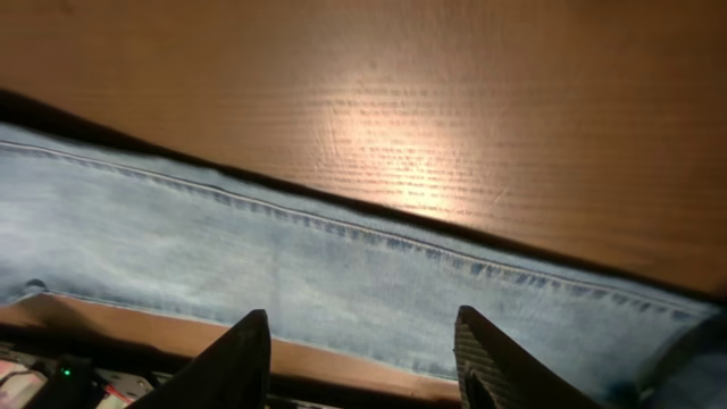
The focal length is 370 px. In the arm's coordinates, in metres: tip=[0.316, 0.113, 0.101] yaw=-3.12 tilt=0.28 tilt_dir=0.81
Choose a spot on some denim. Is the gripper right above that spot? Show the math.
Denim: pixel (142, 233)
Spot straight below the gripper: (406, 141)
Offset right in the image ≈ -0.198 m
Offset up in the image ≈ -0.101 m
Image right, in the arm's axes = (cos(yaw), sin(yaw)) = (cos(-3.12), sin(-3.12)) = (-1.000, -0.022)
Image up, in the arm's axes = (-sin(yaw), cos(yaw)) = (0.022, -1.000)
Move = offset right × image right + offset up × image up = -0.198 × (-1.000, -0.022) + (-0.101) × (0.022, -1.000) = (0.196, 0.105) m
New position = tip + move = (0.316, 0.113) + (0.196, 0.105) = (0.512, 0.218) m
Length of the move = √(0.196² + 0.105²) = 0.222 m
Lined up (within 0.02 m)? 0.222 ≥ 0.02, so no
